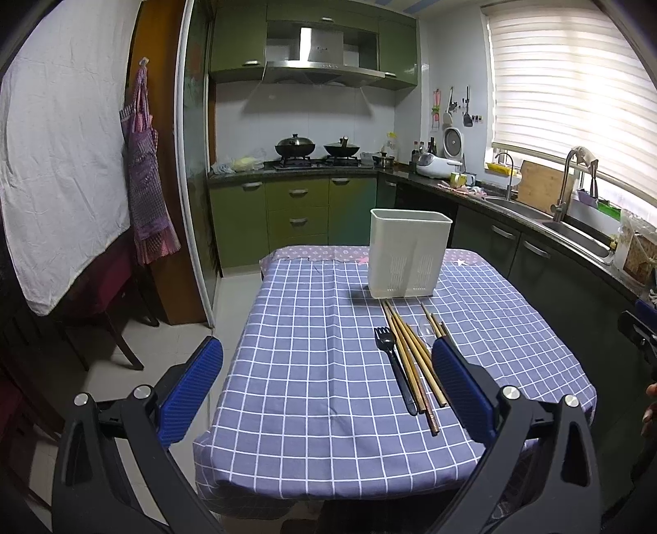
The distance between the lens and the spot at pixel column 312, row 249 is 67.7 cm.
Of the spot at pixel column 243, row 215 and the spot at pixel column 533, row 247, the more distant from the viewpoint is the spot at pixel column 243, row 215.
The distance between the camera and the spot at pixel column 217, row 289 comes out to 176.3 cm.
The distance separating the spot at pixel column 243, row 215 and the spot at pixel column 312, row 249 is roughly 125.2 cm.
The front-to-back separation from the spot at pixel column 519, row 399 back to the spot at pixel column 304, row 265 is 54.0 cm.
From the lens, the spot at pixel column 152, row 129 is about 84.9 cm away.
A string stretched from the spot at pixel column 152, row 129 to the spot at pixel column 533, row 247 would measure 172.4 cm.
